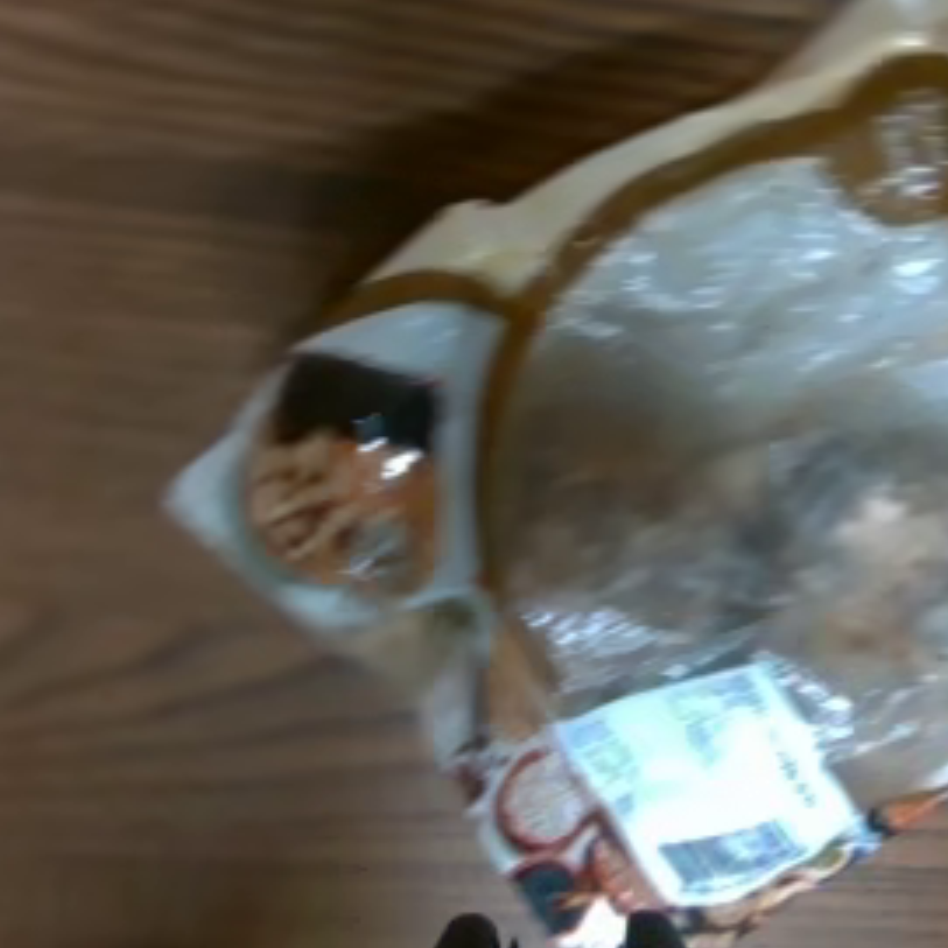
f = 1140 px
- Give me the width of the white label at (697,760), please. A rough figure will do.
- 3cm
